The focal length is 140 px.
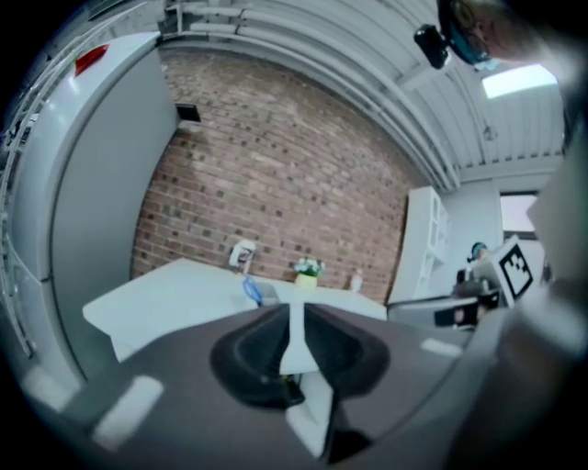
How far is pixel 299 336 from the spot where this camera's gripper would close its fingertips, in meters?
0.32

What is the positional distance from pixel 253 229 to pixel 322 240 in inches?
17.87

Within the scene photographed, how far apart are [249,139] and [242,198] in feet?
1.25

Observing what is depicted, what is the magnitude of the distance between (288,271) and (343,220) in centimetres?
53.0

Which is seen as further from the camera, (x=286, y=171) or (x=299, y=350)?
(x=286, y=171)

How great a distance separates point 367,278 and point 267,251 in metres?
0.91

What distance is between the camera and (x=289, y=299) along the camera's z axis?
1.881 ft

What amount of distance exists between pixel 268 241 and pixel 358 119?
1.42 metres

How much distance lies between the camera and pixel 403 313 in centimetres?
11.4

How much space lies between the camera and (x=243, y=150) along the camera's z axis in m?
0.72

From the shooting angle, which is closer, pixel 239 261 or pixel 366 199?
pixel 239 261

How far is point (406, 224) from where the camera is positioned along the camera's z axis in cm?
131.2

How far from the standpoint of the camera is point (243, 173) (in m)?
0.73

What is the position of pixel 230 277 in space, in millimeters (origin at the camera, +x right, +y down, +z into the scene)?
(-309, 206, 615)

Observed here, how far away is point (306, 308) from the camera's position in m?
0.10

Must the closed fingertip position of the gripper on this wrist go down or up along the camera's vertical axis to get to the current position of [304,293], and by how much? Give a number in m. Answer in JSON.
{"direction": "down", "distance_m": 0.262}

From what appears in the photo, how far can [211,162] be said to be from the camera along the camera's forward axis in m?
0.66

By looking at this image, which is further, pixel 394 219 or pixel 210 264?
pixel 394 219

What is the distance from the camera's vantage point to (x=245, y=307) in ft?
1.34

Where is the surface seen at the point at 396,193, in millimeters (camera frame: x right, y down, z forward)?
(1069, -440, 1226)

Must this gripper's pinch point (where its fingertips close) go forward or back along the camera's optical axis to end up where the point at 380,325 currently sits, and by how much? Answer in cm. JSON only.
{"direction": "back", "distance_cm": 5.4}

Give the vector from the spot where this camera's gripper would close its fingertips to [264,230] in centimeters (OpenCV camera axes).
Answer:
(-18.3, -7.8, 67.6)

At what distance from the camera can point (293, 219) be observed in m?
0.85

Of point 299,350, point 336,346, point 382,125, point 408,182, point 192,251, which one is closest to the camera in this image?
point 336,346

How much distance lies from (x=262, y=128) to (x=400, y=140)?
1689 millimetres

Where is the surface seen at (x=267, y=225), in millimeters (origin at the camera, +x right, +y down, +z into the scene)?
(-154, -57, 793)

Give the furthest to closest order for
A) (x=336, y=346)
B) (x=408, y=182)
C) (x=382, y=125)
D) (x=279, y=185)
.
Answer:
(x=408, y=182), (x=382, y=125), (x=279, y=185), (x=336, y=346)
